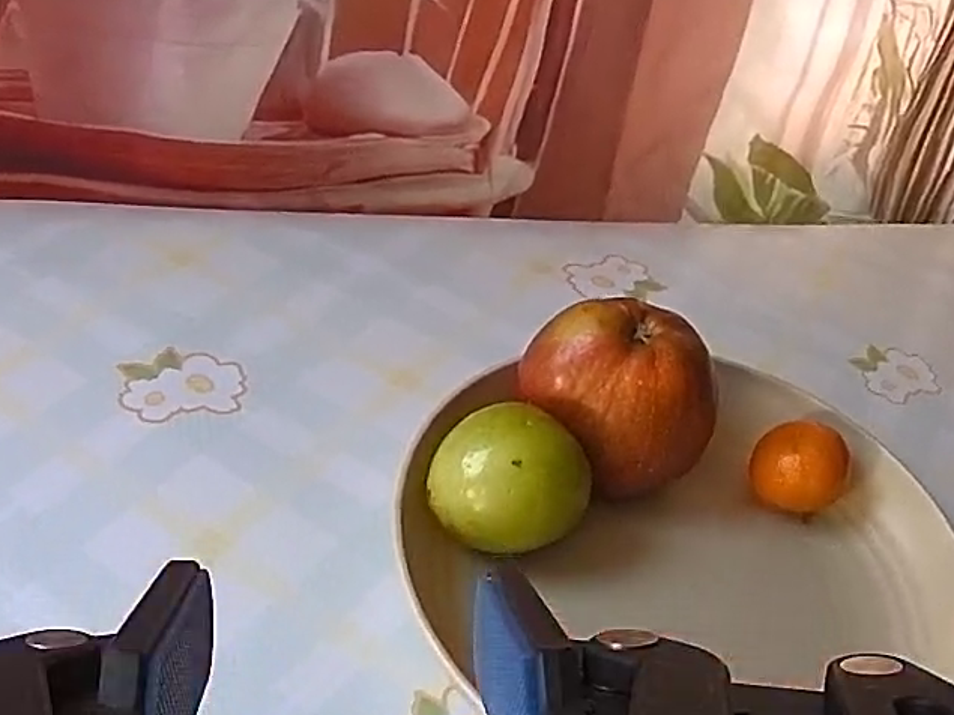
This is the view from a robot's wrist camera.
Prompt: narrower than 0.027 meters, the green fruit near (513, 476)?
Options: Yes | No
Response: No

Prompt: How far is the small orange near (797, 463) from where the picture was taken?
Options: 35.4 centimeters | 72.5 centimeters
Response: 35.4 centimeters

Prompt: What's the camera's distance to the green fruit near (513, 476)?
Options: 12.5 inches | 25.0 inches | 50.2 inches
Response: 12.5 inches

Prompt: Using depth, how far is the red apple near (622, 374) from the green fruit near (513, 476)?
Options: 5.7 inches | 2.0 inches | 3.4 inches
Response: 2.0 inches

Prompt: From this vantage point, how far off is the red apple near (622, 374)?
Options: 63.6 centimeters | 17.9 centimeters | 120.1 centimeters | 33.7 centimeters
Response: 33.7 centimeters

